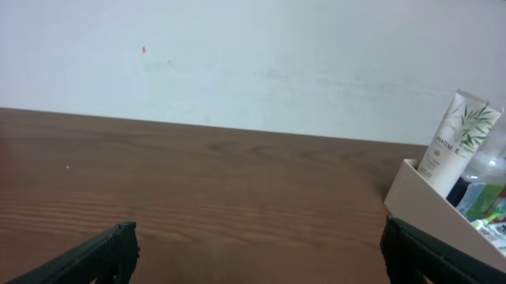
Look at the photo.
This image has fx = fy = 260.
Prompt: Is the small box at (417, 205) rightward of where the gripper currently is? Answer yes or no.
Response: yes

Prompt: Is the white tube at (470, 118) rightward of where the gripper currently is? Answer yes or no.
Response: yes

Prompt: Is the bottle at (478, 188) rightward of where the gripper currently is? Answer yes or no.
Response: yes

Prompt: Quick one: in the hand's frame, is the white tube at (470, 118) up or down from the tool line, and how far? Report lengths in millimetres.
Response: It's 42 millimetres down.

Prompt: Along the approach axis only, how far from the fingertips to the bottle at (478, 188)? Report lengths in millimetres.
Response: 230 millimetres.

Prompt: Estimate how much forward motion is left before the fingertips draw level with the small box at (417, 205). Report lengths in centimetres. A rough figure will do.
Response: Roughly 22 centimetres ahead of the tips.

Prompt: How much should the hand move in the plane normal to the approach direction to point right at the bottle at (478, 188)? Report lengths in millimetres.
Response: The in-plane displacement from the gripper axis to the bottle at (478, 188) amounts to 322 millimetres right and 147 millimetres down.

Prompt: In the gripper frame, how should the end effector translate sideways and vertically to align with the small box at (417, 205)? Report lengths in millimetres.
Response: Move the gripper 233 millimetres right and 170 millimetres down.

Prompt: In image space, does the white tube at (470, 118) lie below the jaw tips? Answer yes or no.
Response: No.

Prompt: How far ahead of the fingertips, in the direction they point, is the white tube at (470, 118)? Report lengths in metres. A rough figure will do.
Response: I'd say 0.23 metres.

